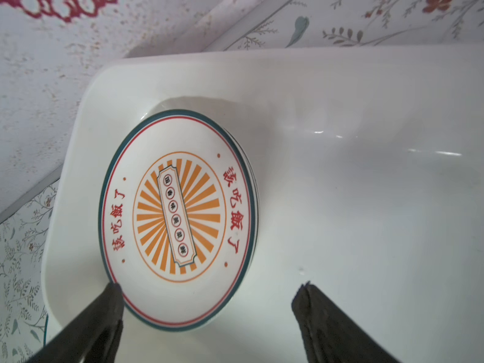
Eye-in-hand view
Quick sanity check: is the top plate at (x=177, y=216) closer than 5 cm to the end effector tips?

no

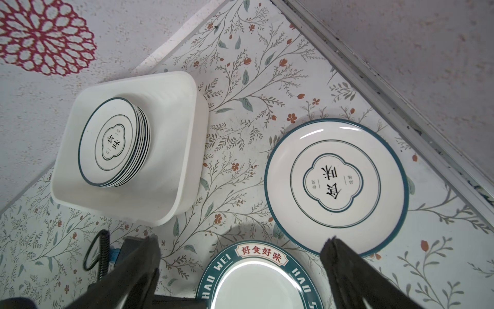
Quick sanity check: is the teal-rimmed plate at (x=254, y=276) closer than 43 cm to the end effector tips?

yes

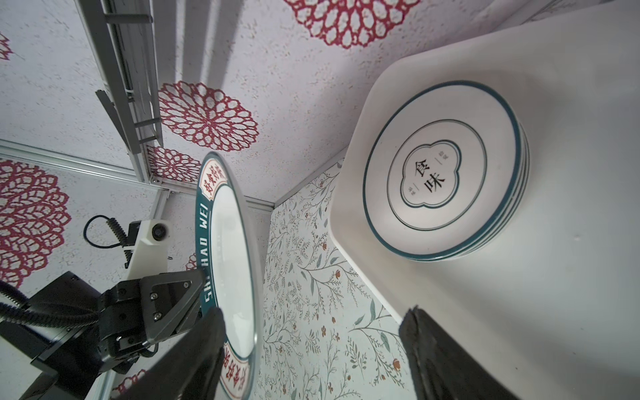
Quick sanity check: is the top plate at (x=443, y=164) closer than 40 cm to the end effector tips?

yes

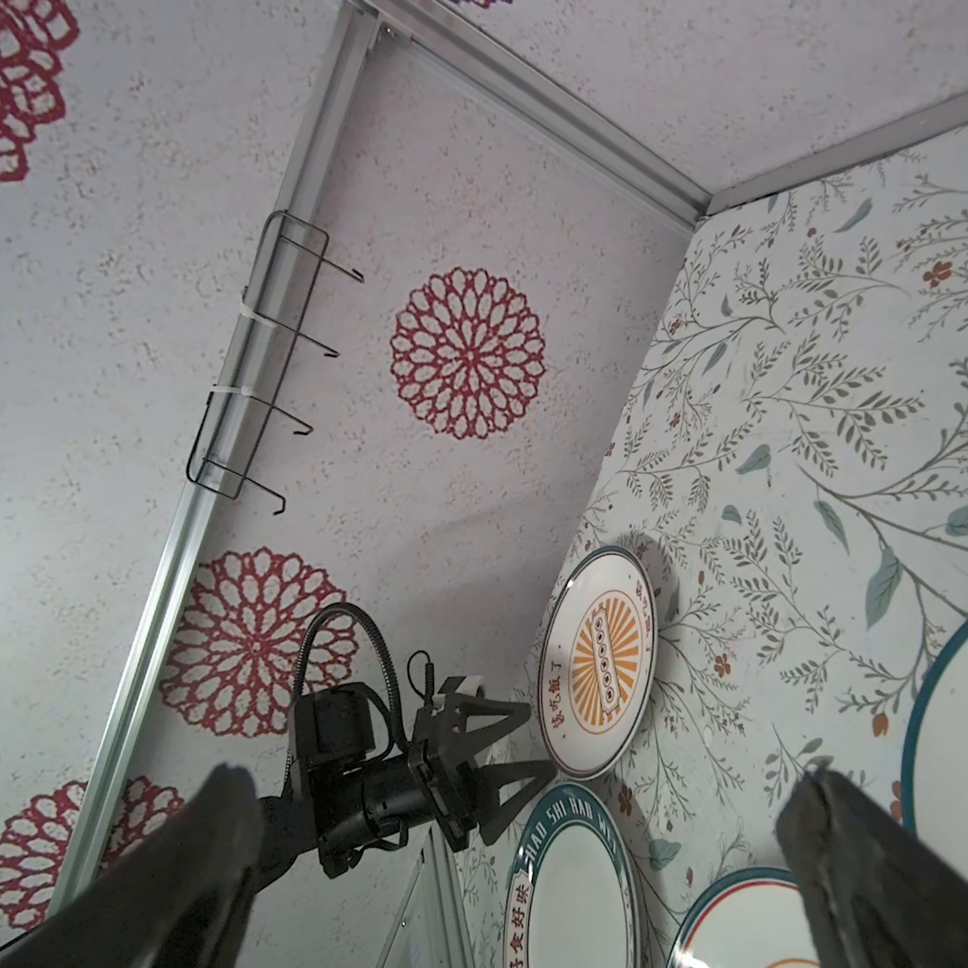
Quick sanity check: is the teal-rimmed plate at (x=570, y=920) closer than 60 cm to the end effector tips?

yes

